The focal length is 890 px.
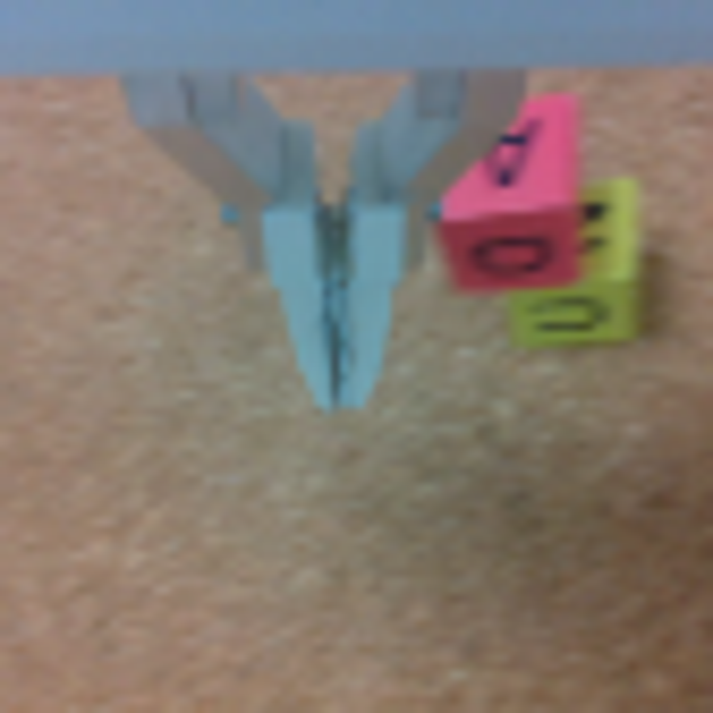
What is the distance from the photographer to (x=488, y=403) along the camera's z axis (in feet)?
0.88

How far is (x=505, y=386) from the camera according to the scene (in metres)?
0.27

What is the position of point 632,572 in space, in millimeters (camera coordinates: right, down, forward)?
(69, 56, 232)

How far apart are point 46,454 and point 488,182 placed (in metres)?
0.18

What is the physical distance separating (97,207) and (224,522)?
148mm

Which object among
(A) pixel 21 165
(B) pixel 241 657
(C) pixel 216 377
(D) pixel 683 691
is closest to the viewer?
(D) pixel 683 691

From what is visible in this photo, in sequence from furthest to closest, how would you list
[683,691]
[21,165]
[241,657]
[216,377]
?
[21,165]
[216,377]
[241,657]
[683,691]

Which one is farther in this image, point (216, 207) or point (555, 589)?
point (216, 207)

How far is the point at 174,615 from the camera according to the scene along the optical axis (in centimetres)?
26.2

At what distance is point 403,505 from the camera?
260mm

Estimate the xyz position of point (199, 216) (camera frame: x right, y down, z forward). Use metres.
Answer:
(-0.062, -0.053, 0.334)

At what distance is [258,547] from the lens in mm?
266

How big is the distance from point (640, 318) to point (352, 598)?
117mm

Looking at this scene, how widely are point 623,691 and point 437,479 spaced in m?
0.07

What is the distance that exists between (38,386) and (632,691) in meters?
0.22

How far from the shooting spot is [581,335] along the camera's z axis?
263 millimetres

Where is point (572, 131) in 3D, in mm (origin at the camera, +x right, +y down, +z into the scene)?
(49, -54, 212)

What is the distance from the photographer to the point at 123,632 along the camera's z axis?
26.3 centimetres

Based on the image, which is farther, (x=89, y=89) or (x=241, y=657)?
(x=89, y=89)

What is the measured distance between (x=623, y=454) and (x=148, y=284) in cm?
17.8

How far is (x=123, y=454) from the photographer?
0.966 ft

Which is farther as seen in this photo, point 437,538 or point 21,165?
point 21,165

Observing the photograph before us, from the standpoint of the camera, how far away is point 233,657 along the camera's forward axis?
25.0 centimetres
